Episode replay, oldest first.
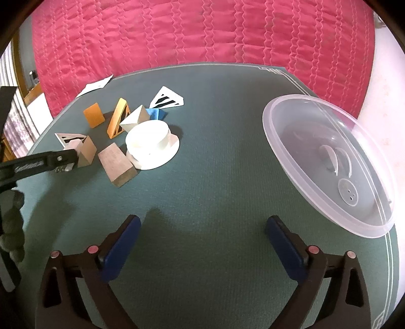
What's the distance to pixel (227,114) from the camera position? Roughly 21.5 centimeters.
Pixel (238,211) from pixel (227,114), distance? Roughly 14.7 centimeters.
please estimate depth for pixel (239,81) Roughly 30.7 centimeters.
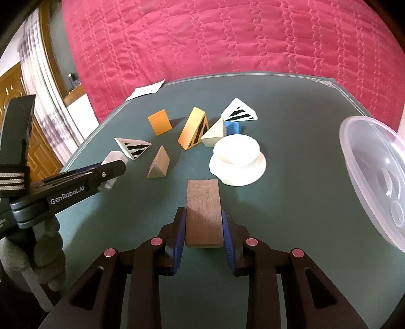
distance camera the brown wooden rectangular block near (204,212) Roughly 12.0 centimeters.
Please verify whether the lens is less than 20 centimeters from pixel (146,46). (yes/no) No.
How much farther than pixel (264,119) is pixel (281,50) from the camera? Roughly 11.3 centimeters.
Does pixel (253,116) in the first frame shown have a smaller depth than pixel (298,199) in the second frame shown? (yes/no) No.
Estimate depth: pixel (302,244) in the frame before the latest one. Roughly 6.6 centimeters.
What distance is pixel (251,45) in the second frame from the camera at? Roughly 36.5 centimeters.
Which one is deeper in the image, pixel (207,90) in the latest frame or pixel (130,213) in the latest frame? Pixel (207,90) in the latest frame.
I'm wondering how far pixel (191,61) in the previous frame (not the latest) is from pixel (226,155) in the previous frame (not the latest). Roughly 45.8 centimeters.
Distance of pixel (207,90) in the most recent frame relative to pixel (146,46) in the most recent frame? Roughly 36.2 centimeters.
